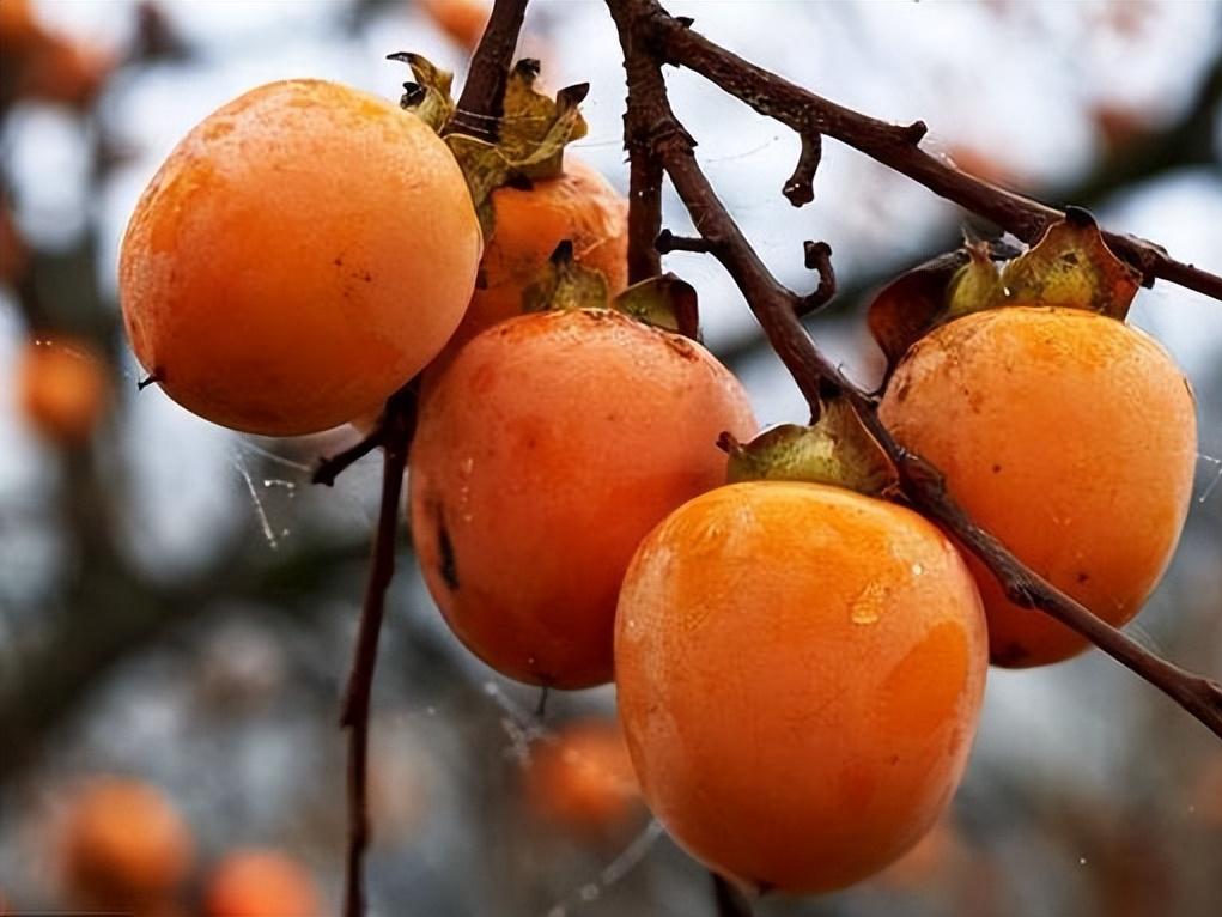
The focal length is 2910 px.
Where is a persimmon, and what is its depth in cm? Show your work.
Position in the image: (798, 679)
Opposite edges: (786, 481), (809, 891)
Size in the image = sqrt((809 - 786)**2 + (891 - 481)**2) = 411 px
True size ~ 6.9 cm
Depth = focal length * true size / size in the image = 2910 * 6.9 / 411 = 48.9 cm
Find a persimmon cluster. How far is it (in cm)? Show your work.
Position in the image: (636, 477)
Opposite edges: (143, 200), (1078, 650)
Size in the image = sqrt((1078 - 143)**2 + (650 - 200)**2) = 1038 px
True size ~ 18.4 cm
Depth = focal length * true size / size in the image = 2910 * 18.4 / 1038 = 51.6 cm
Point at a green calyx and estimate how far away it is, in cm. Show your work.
Position in the image: (1013, 283)
Opposite edges: (868, 315), (1129, 266)
Size in the image = sqrt((1129 - 868)**2 + (315 - 266)**2) = 266 px
True size ~ 5.0 cm
Depth = focal length * true size / size in the image = 2910 * 5.0 / 266 = 54.7 cm
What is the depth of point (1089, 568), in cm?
52.1
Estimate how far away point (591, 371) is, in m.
0.534
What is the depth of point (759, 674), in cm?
48.3
